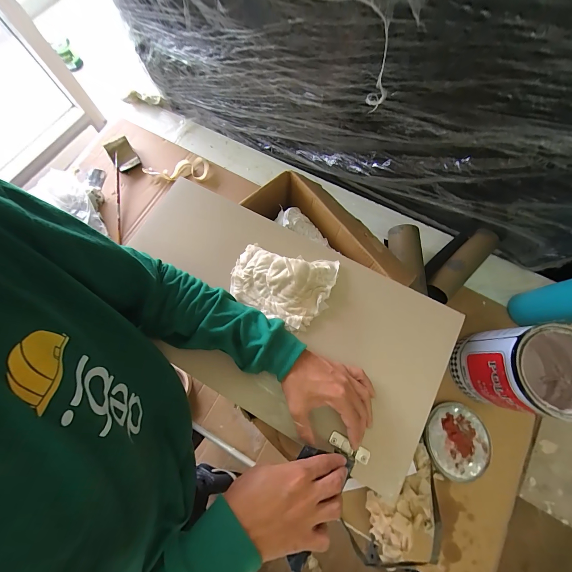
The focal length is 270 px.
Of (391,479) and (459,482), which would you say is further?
(459,482)

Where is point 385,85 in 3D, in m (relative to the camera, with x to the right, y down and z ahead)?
(0.176, -0.356, 0.473)

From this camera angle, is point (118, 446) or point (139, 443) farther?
point (139, 443)

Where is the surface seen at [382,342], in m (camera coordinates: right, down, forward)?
(0.155, 0.091, 0.432)

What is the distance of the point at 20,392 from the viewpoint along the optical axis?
197 millimetres

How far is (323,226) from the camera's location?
1.887 ft

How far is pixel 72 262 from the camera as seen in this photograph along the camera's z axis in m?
0.231

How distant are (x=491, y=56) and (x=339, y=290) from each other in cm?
39.6

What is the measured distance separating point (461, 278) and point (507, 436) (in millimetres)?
423

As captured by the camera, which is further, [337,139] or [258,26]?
[337,139]

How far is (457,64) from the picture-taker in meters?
0.409

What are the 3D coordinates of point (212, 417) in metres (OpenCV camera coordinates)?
(-0.172, 0.308, 0.627)

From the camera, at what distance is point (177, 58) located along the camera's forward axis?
26.97 inches

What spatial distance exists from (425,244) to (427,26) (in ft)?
1.524

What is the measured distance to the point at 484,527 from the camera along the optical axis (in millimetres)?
553

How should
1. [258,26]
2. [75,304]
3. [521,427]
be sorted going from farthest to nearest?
[521,427], [258,26], [75,304]

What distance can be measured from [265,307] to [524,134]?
0.512m

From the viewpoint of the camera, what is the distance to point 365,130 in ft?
1.949

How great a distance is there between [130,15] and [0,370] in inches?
34.91

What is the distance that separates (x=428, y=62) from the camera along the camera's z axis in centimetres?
43.2

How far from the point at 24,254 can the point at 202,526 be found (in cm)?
28.9

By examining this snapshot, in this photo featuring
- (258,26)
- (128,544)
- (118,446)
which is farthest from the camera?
(258,26)

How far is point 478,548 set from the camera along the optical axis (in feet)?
1.807
